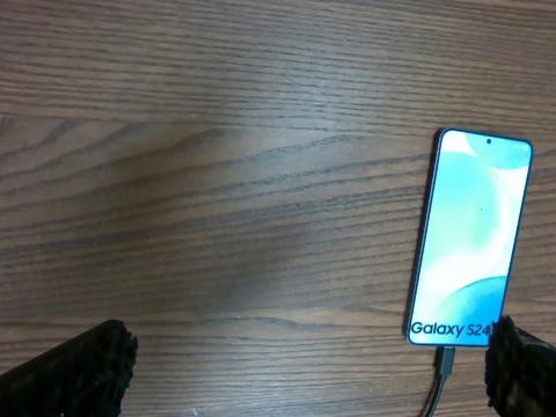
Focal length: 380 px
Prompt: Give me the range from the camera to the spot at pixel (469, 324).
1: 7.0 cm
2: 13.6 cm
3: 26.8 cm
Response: 3

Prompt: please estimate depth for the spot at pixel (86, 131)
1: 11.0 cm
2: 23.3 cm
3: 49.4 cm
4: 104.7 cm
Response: 2

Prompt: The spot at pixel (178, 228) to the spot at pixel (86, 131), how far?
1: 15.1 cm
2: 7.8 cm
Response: 2

